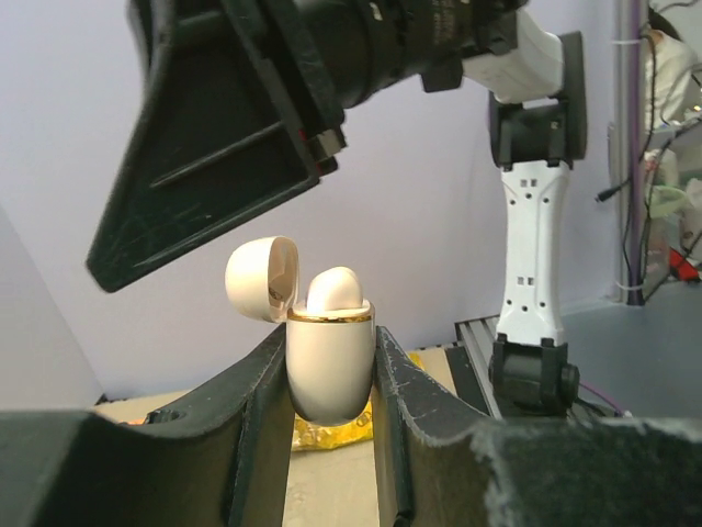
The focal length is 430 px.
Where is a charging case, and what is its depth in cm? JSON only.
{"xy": [330, 345], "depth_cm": 10.2}
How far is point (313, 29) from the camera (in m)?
0.164
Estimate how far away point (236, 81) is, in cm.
14.7
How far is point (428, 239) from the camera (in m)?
0.735
